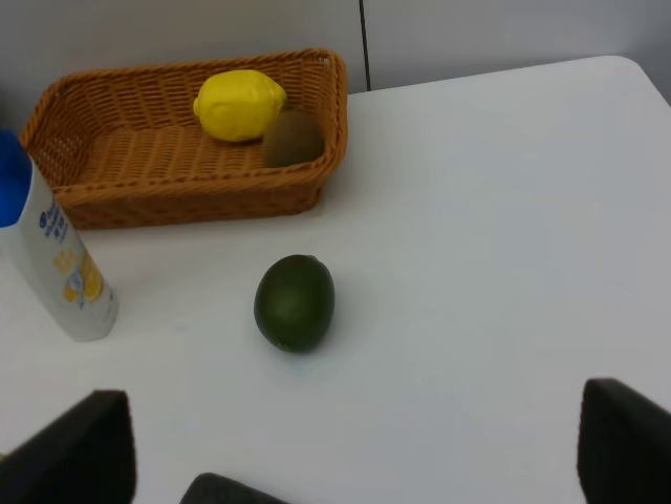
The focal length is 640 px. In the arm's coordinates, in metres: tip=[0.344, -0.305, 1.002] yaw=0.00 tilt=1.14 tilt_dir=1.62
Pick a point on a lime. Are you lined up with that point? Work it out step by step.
Lime: pixel (295, 302)
Where the gripper would land if lowered vertically: below the image
Error right in the image ≈ -0.044 m
Error up in the image ≈ 0.207 m
Image right, in the arm's axes = (cos(yaw), sin(yaw)) = (cos(0.00), sin(0.00)) = (1.000, 0.000)
Image up, in the arm's axes = (-sin(yaw), cos(yaw)) = (0.000, 1.000)
Move = error right × image right + error up × image up = -0.044 × (1.000, 0.000) + 0.207 × (0.000, 1.000) = (-0.044, 0.207) m
New position = tip + move = (0.344, -0.305) + (-0.044, 0.207) = (0.300, -0.098) m
Distance to move = √((-0.044)² + 0.207²) = 0.212 m
Lined up (within 0.02 m)? 0.212 ≥ 0.02, so no
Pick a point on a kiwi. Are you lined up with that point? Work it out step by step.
Kiwi: pixel (293, 138)
Where the gripper would land if lowered vertically: below the image
Error right in the image ≈ -0.049 m
Error up in the image ≈ 0.370 m
Image right, in the arm's axes = (cos(yaw), sin(yaw)) = (cos(0.00), sin(0.00)) = (1.000, 0.000)
Image up, in the arm's axes = (-sin(yaw), cos(yaw)) = (0.000, 1.000)
Move = error right × image right + error up × image up = -0.049 × (1.000, 0.000) + 0.370 × (0.000, 1.000) = (-0.049, 0.370) m
New position = tip + move = (0.344, -0.305) + (-0.049, 0.370) = (0.295, 0.065) m
Distance to move = √((-0.049)² + 0.370²) = 0.373 m
Lined up (within 0.02 m)? 0.373 ≥ 0.02, so no
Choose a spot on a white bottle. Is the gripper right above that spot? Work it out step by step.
White bottle: pixel (58, 263)
Where the gripper would land if lowered vertically: below the image
Error right in the image ≈ -0.196 m
Error up in the image ≈ 0.224 m
Image right, in the arm's axes = (cos(yaw), sin(yaw)) = (cos(0.00), sin(0.00)) = (1.000, 0.000)
Image up, in the arm's axes = (-sin(yaw), cos(yaw)) = (0.000, 1.000)
Move = error right × image right + error up × image up = -0.196 × (1.000, 0.000) + 0.224 × (0.000, 1.000) = (-0.196, 0.224) m
New position = tip + move = (0.344, -0.305) + (-0.196, 0.224) = (0.148, -0.081) m
Distance to move = √((-0.196)² + 0.224²) = 0.298 m
Lined up (within 0.02 m)? 0.298 ≥ 0.02, so no
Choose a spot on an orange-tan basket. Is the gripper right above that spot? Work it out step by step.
Orange-tan basket: pixel (157, 200)
Where the gripper would land if lowered vertically: below the image
Error right in the image ≈ -0.159 m
Error up in the image ≈ 0.322 m
Image right, in the arm's axes = (cos(yaw), sin(yaw)) = (cos(0.00), sin(0.00)) = (1.000, 0.000)
Image up, in the arm's axes = (-sin(yaw), cos(yaw)) = (0.000, 1.000)
Move = error right × image right + error up × image up = -0.159 × (1.000, 0.000) + 0.322 × (0.000, 1.000) = (-0.159, 0.322) m
New position = tip + move = (0.344, -0.305) + (-0.159, 0.322) = (0.185, 0.017) m
Distance to move = √((-0.159)² + 0.322²) = 0.359 m
Lined up (within 0.02 m)? 0.359 ≥ 0.02, so no
